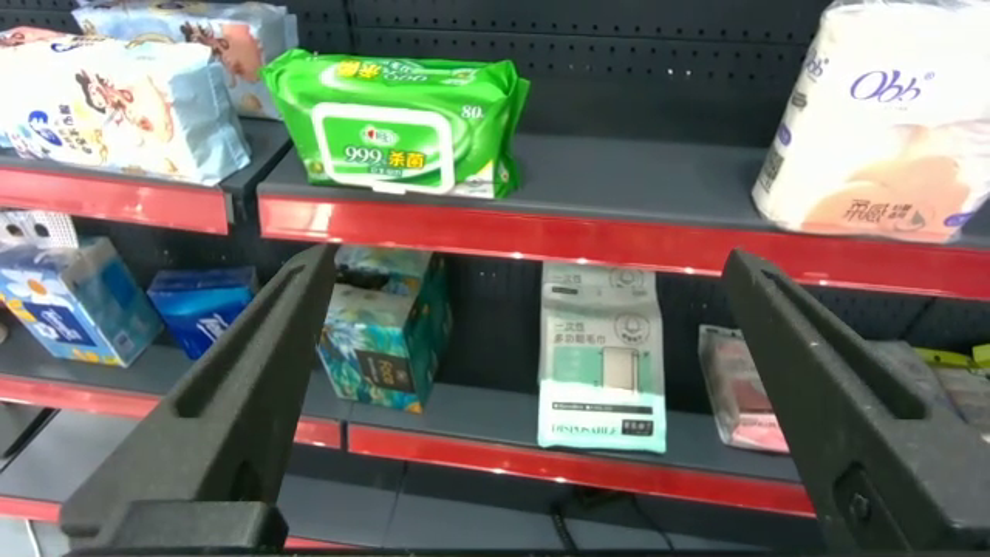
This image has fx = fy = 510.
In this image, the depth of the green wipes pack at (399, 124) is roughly 39.0 cm.
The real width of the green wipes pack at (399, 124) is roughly 10.4 cm.
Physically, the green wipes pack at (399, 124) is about 18.2 cm in length.
